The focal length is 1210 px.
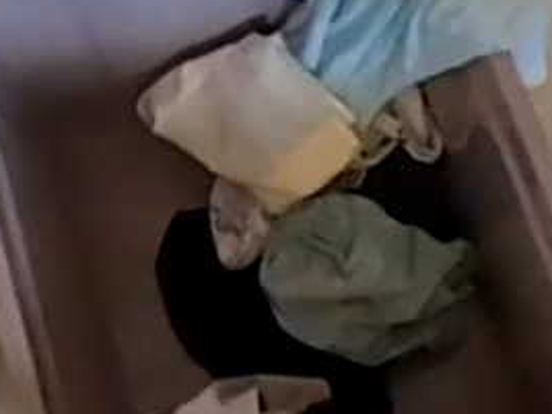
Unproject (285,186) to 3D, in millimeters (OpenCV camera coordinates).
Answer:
(8, -17, 995)

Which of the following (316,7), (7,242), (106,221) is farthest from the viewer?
(106,221)

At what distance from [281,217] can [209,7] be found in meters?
0.183

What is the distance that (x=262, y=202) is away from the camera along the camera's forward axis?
1.023 metres

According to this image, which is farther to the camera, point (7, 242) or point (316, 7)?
point (316, 7)

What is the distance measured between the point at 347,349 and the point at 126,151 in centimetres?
28.0

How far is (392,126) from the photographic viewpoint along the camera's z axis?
1.007m

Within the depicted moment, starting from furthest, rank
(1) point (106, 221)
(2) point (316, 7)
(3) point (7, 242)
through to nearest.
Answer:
(1) point (106, 221), (2) point (316, 7), (3) point (7, 242)

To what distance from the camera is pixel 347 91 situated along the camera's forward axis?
97.3 cm

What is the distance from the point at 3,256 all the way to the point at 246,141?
260 mm

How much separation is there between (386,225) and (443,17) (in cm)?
19.4

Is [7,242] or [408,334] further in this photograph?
[408,334]

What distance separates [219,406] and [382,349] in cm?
21.9

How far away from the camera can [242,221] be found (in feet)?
3.487

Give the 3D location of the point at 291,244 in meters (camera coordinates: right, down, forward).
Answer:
(0.013, 0.030, 0.982)

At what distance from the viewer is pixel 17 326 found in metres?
0.804

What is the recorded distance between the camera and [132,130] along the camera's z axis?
110.7cm

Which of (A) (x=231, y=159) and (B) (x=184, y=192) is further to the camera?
(B) (x=184, y=192)

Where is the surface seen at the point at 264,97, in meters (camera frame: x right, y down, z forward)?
(-0.009, -0.090, 0.991)

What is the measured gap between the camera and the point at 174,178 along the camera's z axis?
1.122 meters

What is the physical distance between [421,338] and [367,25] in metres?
0.263

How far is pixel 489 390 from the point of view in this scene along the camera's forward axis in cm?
103.3

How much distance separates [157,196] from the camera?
43.80 inches
